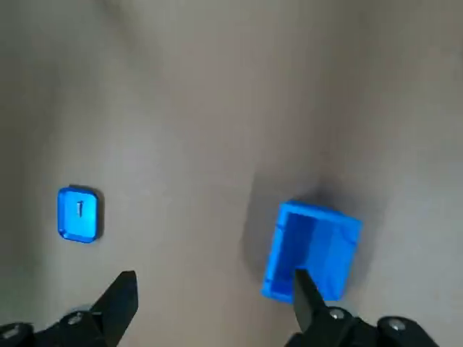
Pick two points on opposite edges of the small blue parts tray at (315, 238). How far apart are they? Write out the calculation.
Physical size ≈ 11.4 cm
Edge pixels: (272, 246), (349, 266)
Size in the image = sqrt((349 - 272)^2 + (266 - 246)^2) = 80 px
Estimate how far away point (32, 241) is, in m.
0.600
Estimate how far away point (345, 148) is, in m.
0.447
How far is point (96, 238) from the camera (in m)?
0.567
